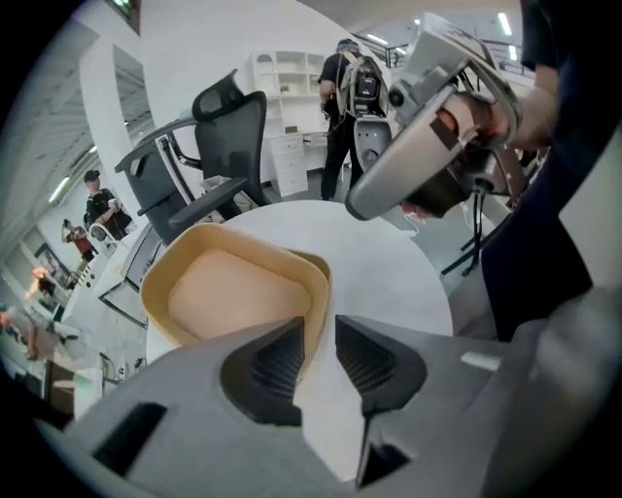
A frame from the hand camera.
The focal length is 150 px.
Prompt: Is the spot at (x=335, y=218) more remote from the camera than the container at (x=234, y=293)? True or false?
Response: True.

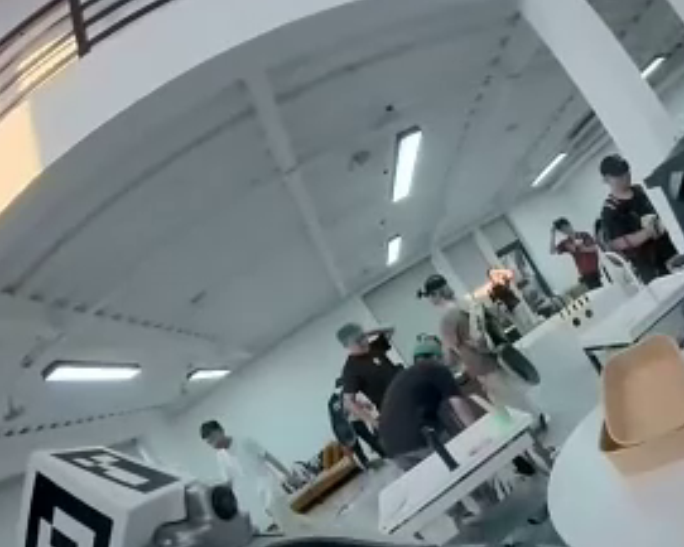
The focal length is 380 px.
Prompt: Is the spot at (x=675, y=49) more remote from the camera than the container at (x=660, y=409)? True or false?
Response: True.

